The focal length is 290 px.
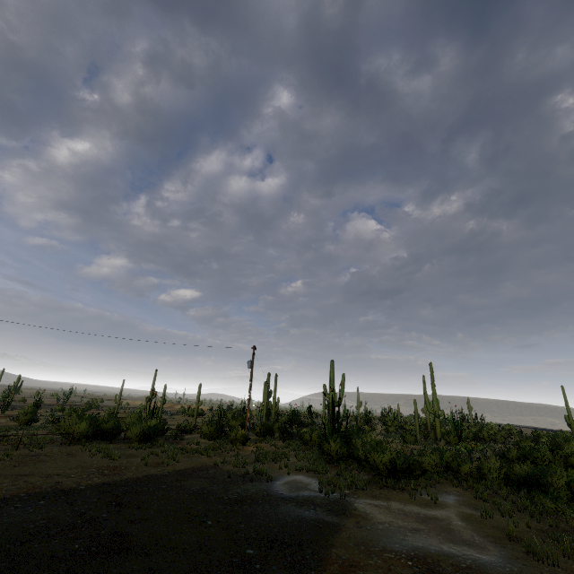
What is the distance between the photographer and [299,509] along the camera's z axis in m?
10.3

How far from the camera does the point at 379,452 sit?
15.0 meters

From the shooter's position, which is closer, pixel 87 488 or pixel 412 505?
pixel 87 488

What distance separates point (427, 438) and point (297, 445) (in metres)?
23.3

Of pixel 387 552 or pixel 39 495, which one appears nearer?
pixel 387 552

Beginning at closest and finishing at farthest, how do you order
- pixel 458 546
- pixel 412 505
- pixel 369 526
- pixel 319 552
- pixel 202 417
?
pixel 319 552
pixel 458 546
pixel 369 526
pixel 412 505
pixel 202 417

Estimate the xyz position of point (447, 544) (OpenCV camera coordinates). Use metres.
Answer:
(4.73, 7.57, 8.43)

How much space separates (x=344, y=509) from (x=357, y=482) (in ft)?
11.1

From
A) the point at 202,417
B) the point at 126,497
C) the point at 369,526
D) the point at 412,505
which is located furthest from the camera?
the point at 202,417

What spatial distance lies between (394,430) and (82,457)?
41.7 metres

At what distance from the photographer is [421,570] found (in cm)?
681

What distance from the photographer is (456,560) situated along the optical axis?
7.41 meters

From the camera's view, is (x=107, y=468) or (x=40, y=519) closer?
(x=40, y=519)

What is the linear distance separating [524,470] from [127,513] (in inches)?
765

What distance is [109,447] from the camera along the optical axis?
17.5 metres

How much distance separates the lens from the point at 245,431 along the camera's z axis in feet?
75.1

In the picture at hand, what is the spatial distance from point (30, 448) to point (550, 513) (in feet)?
81.5

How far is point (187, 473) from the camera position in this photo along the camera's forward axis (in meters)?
14.2

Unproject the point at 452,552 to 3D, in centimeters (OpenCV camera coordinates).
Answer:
(457, 732, 793)

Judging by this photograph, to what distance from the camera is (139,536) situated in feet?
24.2

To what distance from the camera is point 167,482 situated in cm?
1222

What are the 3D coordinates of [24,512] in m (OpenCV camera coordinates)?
(-7.38, 6.35, 8.08)

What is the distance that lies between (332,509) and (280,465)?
6731 mm
